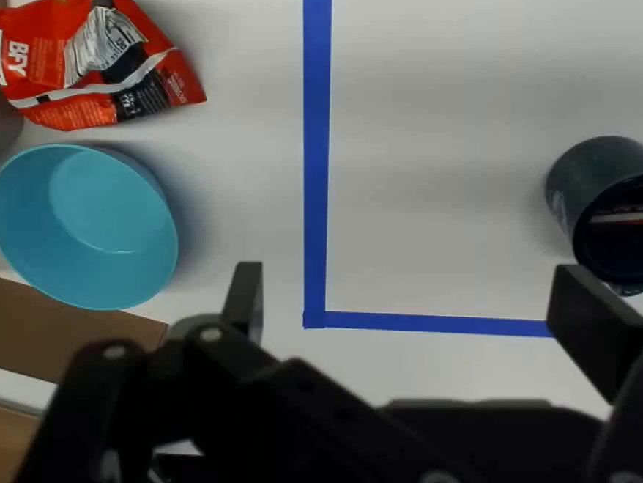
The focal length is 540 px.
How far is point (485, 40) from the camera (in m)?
0.44
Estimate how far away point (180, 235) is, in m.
0.56
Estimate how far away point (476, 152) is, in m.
0.49
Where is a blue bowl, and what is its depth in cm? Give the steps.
Pixel: (83, 227)
Endpoints: (71, 304), (94, 148)
Apparent size = √((94 - 71)² + (304 - 148)²) = 158 px
Real size ≈ 15.9 cm
Distance = focal length × real size / apparent size = 540 × 15.9 / 158 = 54.3 cm
